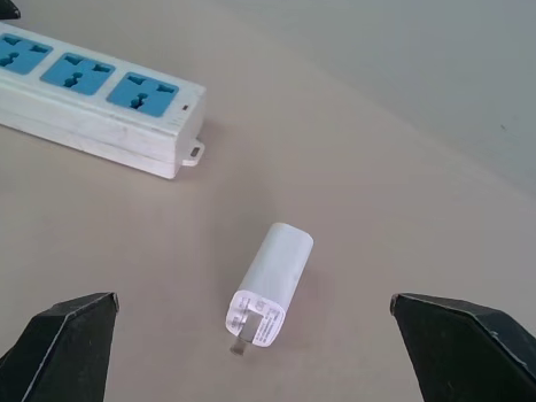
For my lab report, what is the width of the white charger? Tell me briefly. Answer: To grasp the white charger, the gripper must open about 2.3 cm.
wondering how long the white charger is
Tell me briefly. Answer: Measured end to end, the white charger is approximately 6.0 cm.
